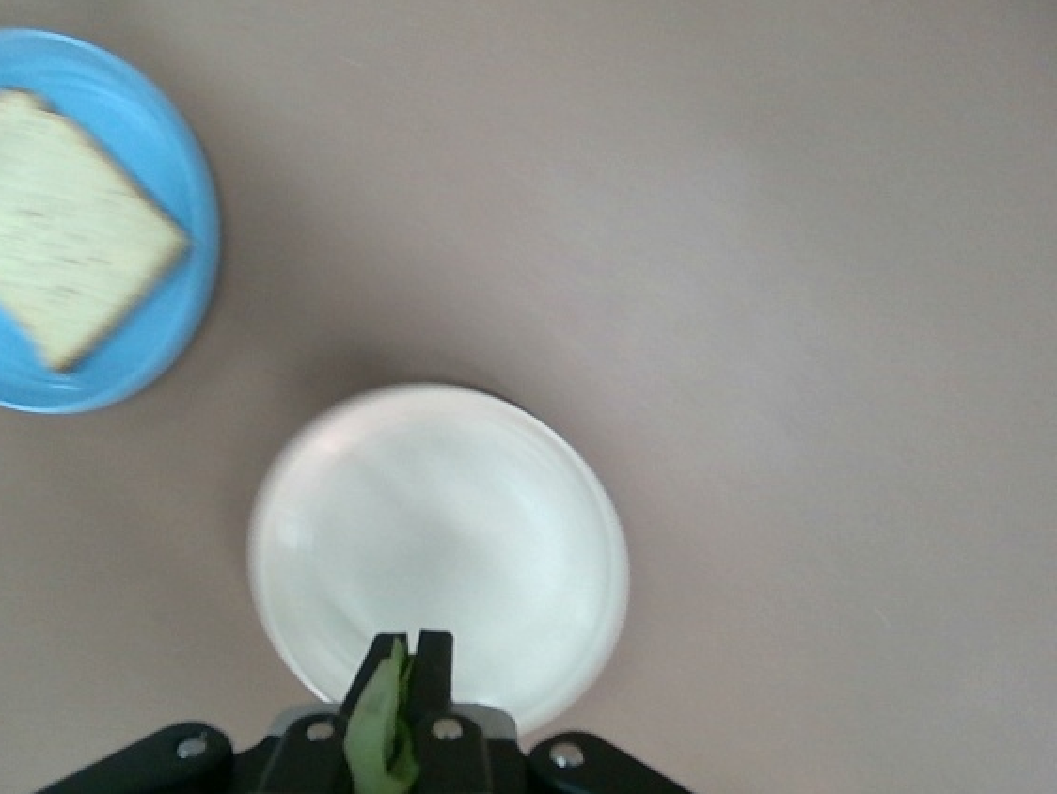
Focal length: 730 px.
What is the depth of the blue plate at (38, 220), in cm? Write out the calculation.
Real size ~ 20.1 cm
Endpoints: (29, 410), (47, 32)
Apparent size = sqrt((47 - 29)**2 + (410 - 32)**2) = 378 px
Depth = focal length * real size / apparent size = 730 * 20.1 / 378 = 38.8 cm
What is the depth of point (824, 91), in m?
0.361
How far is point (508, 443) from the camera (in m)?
0.390
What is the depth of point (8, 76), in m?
0.386
